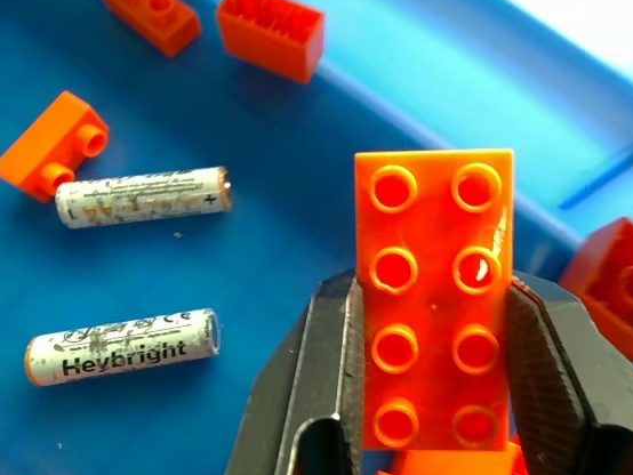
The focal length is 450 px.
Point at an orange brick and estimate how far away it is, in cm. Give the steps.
Pixel: (432, 209)
Edges: (434, 152), (434, 449)
Size in the image = 449 − 152 = 297 px
Actual size ≈ 5.9 cm
Distance = focal length × actual size ÷ size in the image = 450 × 5.9 ÷ 297 = 8.9 cm
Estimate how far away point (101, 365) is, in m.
0.117
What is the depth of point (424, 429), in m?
0.090
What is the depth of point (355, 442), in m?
0.063
